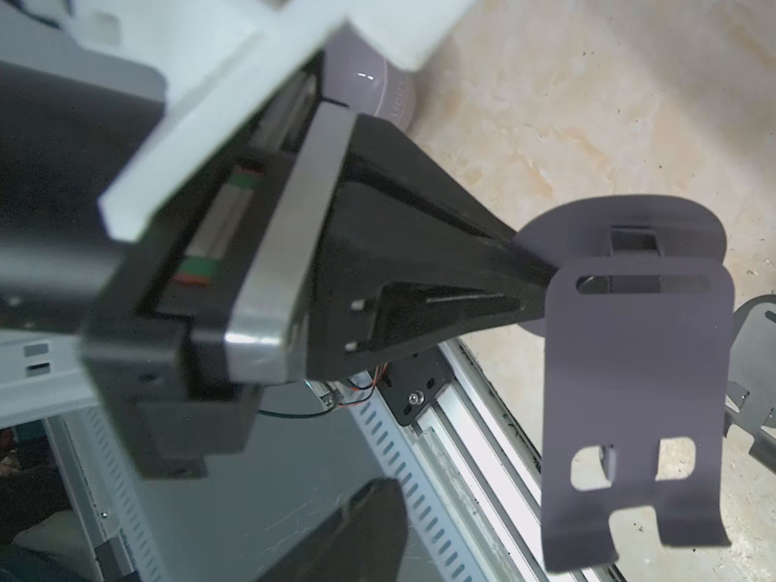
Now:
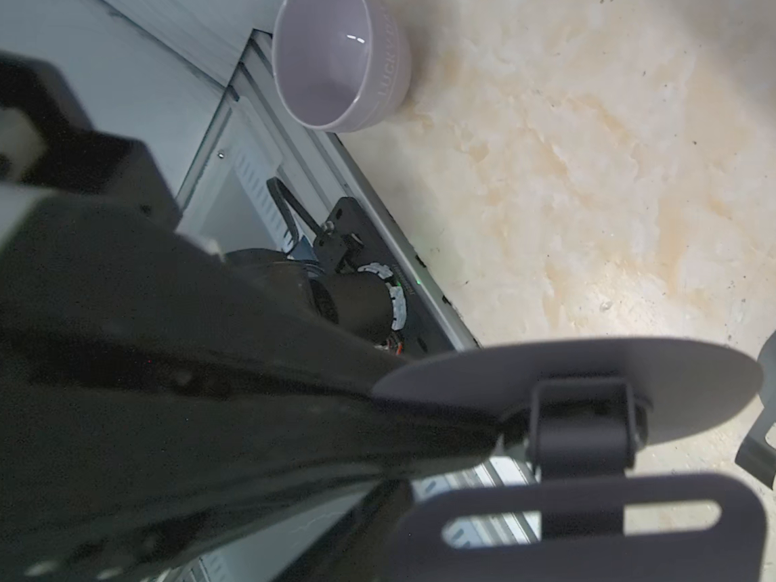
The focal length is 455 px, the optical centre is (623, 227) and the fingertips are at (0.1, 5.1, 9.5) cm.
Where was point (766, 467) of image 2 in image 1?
[722, 424]
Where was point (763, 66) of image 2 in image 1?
[713, 107]
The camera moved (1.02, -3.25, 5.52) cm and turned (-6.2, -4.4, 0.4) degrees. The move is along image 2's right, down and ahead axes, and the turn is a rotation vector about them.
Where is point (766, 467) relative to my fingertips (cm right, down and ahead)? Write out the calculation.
In image 1: (722, 424)
Lens distortion: small
Without the rotation = (722, 424) rotated by (6.2, 4.4, -0.4) degrees = (756, 370)
Shift in y = 370 - 467 = -97 px
Pixels from centre = 370 - 227 = 143 px
Depth = (focal length × move down - pixels from centre × move ahead) / shift = (455 × (-3.25) - 143 × 5.52) / (-97) = (-1478.75 - 789.36) / (-97) = -2268.11 / (-97) = 23.4 cm
Right of the camera ≈ 7.3 cm
Down from the camera ≈ 11.5 cm
From the fingertips = (right, down, depth) - fingertips = (7.3, 11.5, 23.4) - (0.1, 5.1, 9.5) = (7.2, 6.4, 13.9) cm
Between the fingers? no
